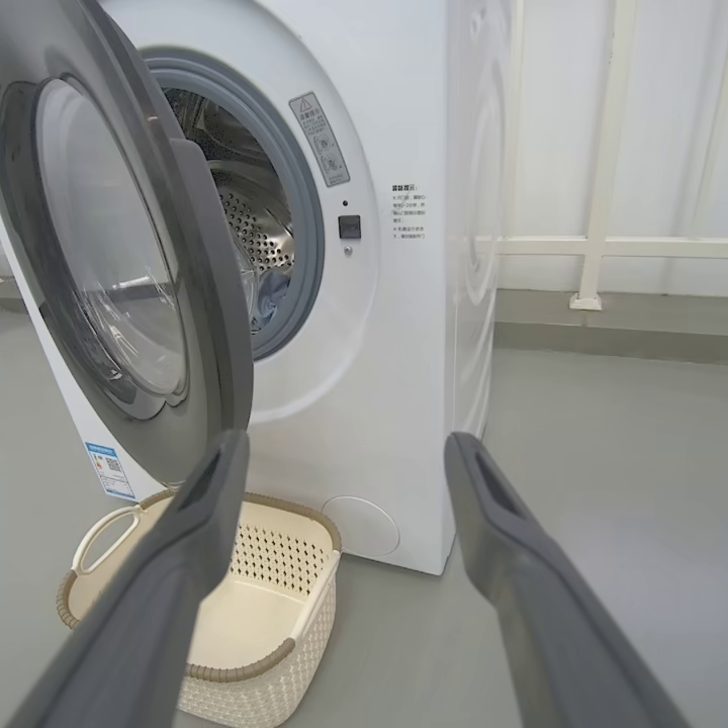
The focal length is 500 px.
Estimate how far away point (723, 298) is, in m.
1.180
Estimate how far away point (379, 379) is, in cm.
51.2
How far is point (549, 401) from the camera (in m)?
1.014
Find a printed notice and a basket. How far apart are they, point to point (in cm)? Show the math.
Printed notice: pixel (306, 109), depth ~ 43.2 cm
Basket: pixel (266, 615), depth ~ 61.8 cm
Offset across the image ~ 53.8 cm
Depth offset = 61.8 - 43.2 = 18.6 cm
Total distance = sqrt(offset across the image**2 + depth offset**2) = sqrt(53.8**2 + 18.6**2) = 56.9 cm
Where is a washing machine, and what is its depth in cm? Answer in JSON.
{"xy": [325, 289], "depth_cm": 51.0}
